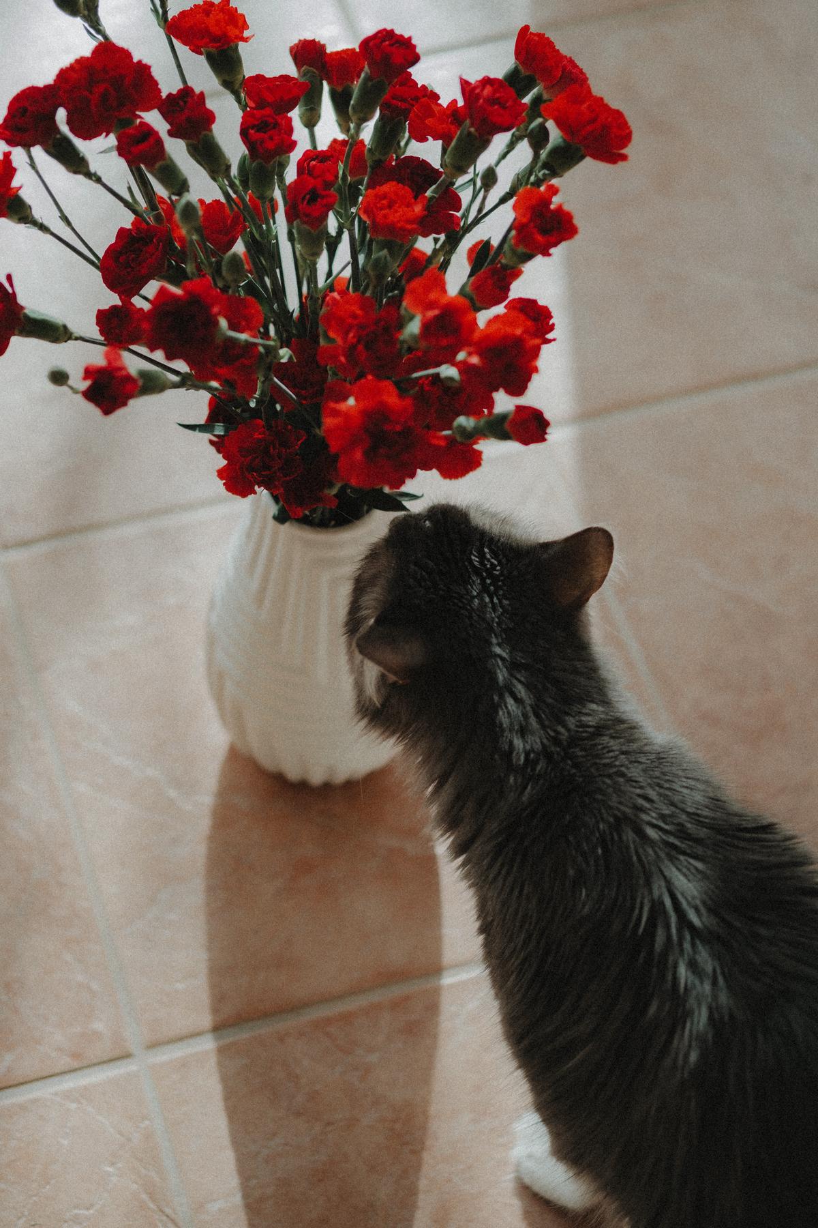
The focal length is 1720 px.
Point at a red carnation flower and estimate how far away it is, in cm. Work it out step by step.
Pixel: (372, 432)
Opposite edges: (339, 381), (400, 486)
Apparent size = √((400 - 339)² + (486 - 381)²) = 121 px
True size ≈ 5.9 cm
Distance = focal length · true size / apparent size = 1720 · 5.9 / 121 = 83.9 cm
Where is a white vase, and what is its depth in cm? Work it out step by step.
Pixel: (290, 647)
Opposite edges: (265, 492), (302, 780)
Apparent size = √((302 - 265)² + (780 - 492)²) = 290 px
True size ≈ 19.4 cm
Distance = focal length · true size / apparent size = 1720 · 19.4 / 290 = 115.1 cm
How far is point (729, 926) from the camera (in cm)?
93.5
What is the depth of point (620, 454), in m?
1.476
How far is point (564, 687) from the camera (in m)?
0.978
